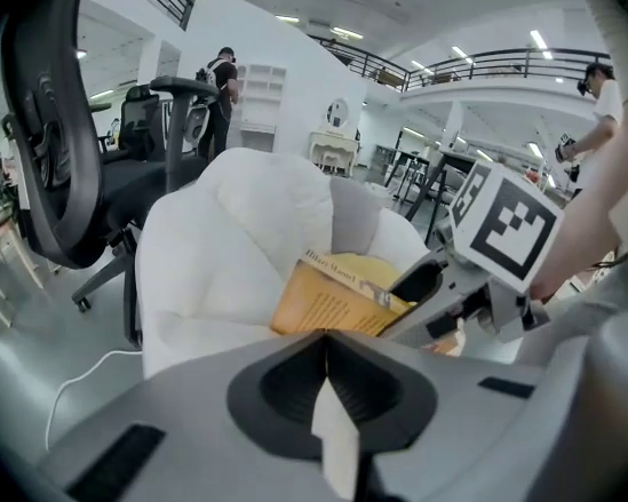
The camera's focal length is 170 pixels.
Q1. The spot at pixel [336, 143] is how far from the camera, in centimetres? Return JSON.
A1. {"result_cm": 301.5}

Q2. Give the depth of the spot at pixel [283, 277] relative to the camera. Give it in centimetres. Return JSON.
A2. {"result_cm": 45.3}

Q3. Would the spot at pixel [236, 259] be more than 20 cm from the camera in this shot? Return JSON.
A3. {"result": true}

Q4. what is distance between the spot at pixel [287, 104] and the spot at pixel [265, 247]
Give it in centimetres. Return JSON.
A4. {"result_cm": 364.8}

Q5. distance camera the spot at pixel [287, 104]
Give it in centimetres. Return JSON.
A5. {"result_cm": 270.1}

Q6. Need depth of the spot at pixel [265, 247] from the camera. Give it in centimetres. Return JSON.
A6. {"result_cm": 40.4}

